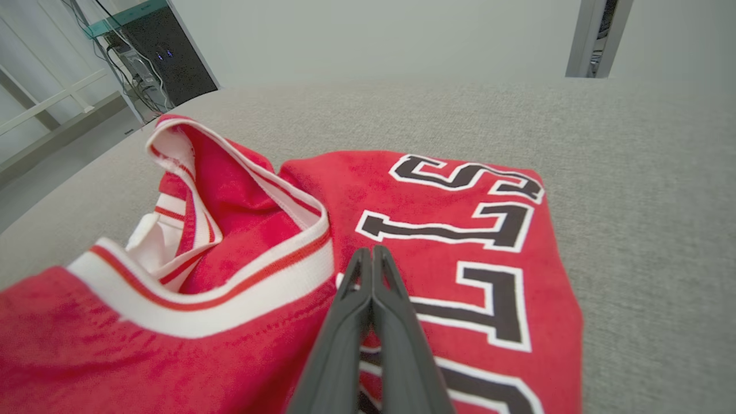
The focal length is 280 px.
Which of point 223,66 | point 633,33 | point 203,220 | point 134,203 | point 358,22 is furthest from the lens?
point 223,66

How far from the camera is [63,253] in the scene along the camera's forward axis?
0.241 meters

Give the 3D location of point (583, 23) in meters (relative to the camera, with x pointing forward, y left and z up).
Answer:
(0.424, -0.333, 0.281)

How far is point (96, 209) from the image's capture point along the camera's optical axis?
0.288 m

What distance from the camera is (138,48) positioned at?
43.90 inches

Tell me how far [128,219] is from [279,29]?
0.601 meters

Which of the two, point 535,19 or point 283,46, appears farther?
point 283,46

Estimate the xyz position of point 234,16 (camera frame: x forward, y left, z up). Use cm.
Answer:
(69.7, 33.3, 47.2)

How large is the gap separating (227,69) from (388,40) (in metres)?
0.543

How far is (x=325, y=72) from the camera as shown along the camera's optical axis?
0.695 metres

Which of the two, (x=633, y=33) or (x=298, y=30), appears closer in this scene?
(x=633, y=33)

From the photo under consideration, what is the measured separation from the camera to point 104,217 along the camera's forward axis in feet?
0.886

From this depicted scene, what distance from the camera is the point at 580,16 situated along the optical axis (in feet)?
1.376

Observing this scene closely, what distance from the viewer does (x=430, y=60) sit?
0.566m

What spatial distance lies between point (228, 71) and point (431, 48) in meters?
0.632

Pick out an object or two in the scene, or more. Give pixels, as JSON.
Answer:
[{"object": "garment", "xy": [339, 189]}]

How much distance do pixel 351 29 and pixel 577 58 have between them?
42.2 centimetres

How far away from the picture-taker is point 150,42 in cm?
113.3
